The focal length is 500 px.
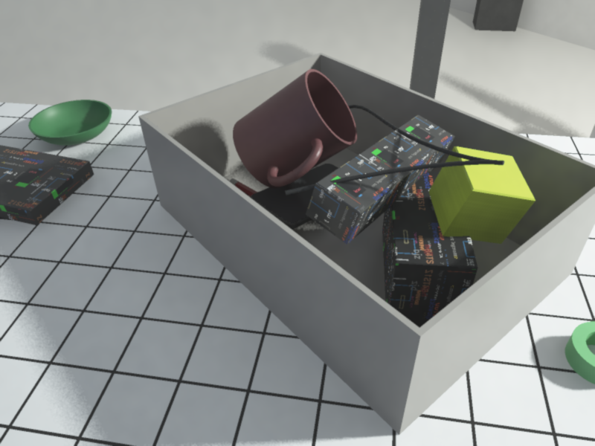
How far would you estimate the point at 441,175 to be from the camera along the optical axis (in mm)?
440

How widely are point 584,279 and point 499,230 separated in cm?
14.7

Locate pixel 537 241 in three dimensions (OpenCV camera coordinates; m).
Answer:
(0.176, 0.013, 0.366)

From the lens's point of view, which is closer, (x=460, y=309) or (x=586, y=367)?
(x=460, y=309)

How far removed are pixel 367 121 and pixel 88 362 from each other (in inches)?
16.54

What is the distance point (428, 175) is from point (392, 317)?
0.719 ft

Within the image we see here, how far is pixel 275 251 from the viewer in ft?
1.34

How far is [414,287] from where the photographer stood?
417 mm

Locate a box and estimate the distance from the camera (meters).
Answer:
[423,256], 0.406 meters

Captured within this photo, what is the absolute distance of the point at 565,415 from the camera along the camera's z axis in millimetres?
388

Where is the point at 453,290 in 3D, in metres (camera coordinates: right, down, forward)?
(0.129, 0.056, 0.415)

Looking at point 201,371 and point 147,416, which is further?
point 201,371

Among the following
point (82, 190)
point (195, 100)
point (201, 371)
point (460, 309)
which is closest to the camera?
point (460, 309)

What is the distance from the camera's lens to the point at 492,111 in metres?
2.53

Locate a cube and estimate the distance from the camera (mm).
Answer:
[480, 198], 392 mm

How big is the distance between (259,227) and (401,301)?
0.451 ft

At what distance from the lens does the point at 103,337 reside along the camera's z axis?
45.6cm

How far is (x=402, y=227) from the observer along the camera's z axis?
43.4cm

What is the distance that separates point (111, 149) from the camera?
711 millimetres

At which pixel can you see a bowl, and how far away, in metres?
[71, 122], 0.763 metres
